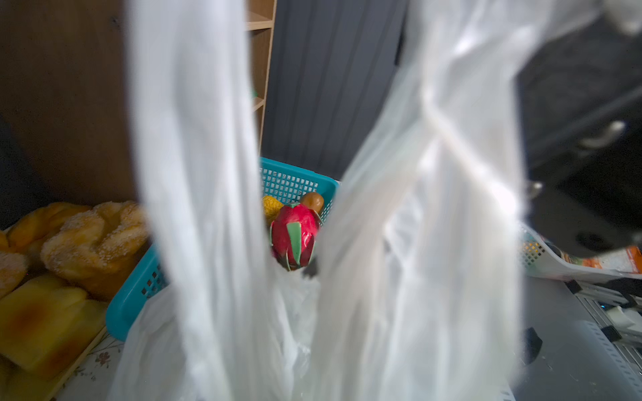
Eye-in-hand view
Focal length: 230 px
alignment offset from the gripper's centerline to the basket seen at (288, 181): 68 millimetres left; 105 millimetres down.
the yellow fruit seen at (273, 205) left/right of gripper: Left.
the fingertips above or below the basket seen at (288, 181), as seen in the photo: Below.
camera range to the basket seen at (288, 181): 512 millimetres.
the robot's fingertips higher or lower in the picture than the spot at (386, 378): Higher.
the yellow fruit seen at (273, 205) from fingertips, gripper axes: 92 millimetres left; 124 millimetres down; 343 millimetres forward.
